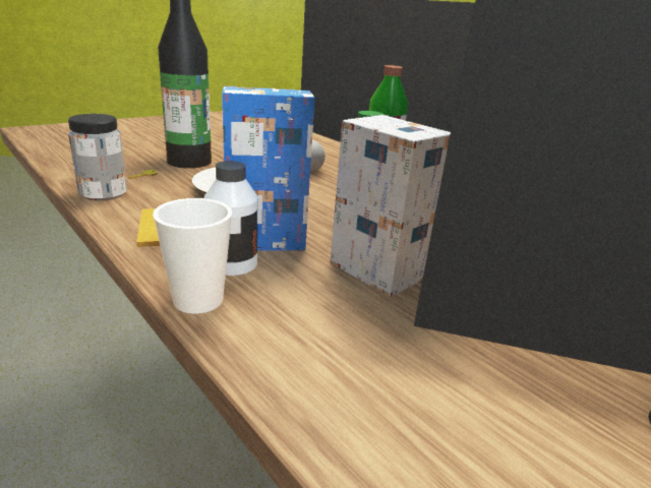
For this image, determine the depth of the box at [387, 199]. Report lengths in cm. Answer in JSON. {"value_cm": 44.9}
Measure how much further back pixel [192, 84] is relative to pixel [282, 182]. Report lengths in cm. Answer in JSON. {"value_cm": 22.8}
Distance of the jar at [97, 157] from camera < 30 cm? Answer in JSON. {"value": false}
Pixel [223, 236] is it farther from camera than the bottle at [243, 215]? Answer in JSON. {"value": false}
Which one is more distant from the lens: pixel [163, 474] or pixel [230, 177]? Answer in JSON. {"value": "pixel [163, 474]"}
Measured from the camera, is pixel [285, 190] farther than pixel [643, 62]? Answer in JSON. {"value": true}
Find the distance between the jar at [97, 157] and the box at [387, 199]. Report lengths in cm. Answer in JSON. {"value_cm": 40.1}
